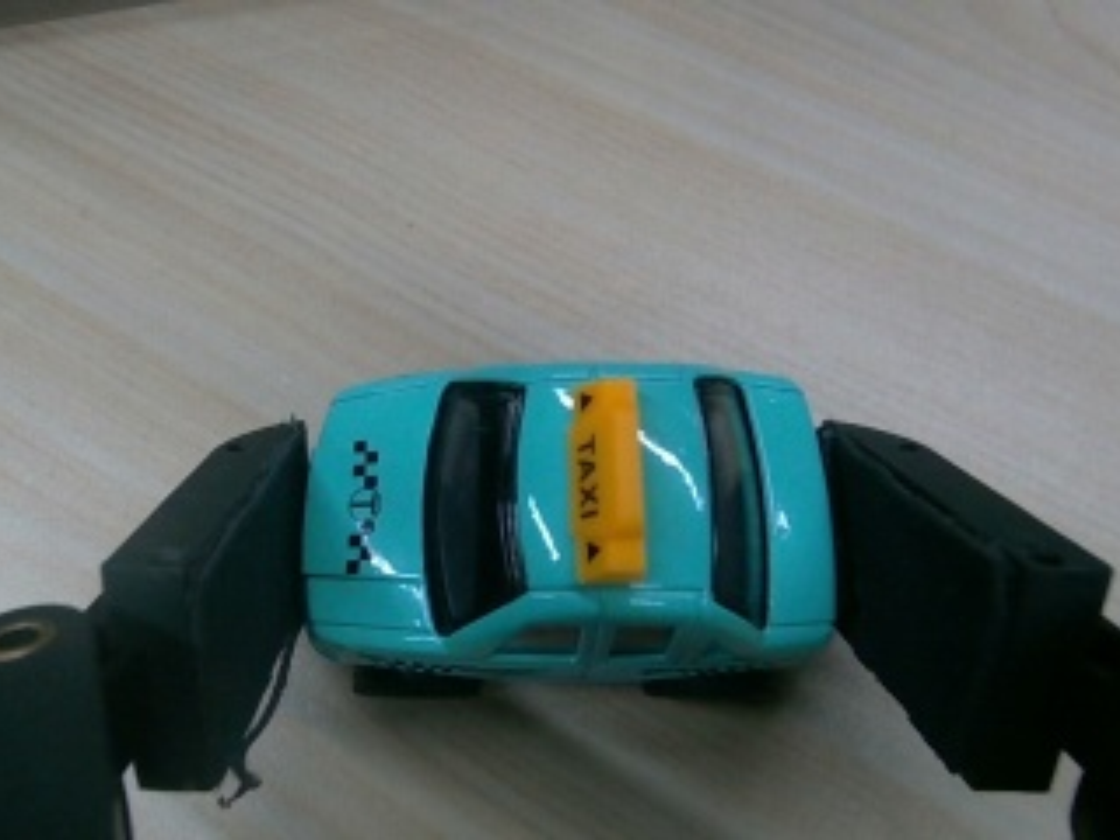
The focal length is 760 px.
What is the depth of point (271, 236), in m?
0.132
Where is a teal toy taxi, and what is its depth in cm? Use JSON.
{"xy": [572, 516], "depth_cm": 7.6}
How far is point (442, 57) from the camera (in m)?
0.145
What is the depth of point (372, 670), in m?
0.104
